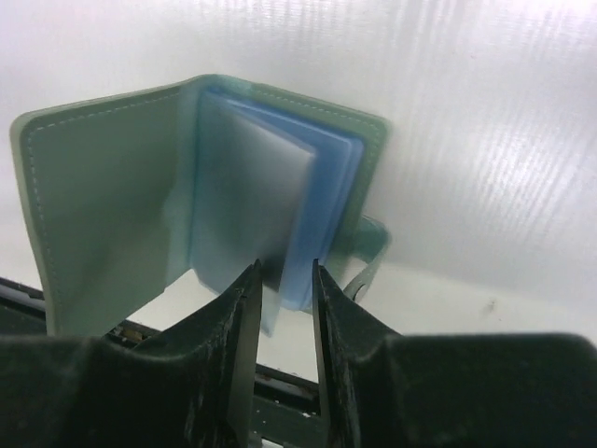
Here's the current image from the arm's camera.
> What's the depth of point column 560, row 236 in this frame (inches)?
Approximately 5.5 inches.
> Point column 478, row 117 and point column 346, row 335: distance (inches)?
Approximately 3.8 inches.
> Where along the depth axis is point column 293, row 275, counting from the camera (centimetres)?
Approximately 16.9 centimetres.
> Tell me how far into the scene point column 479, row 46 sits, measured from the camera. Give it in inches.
Approximately 4.8 inches.
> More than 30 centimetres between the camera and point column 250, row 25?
No.
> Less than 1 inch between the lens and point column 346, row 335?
No.
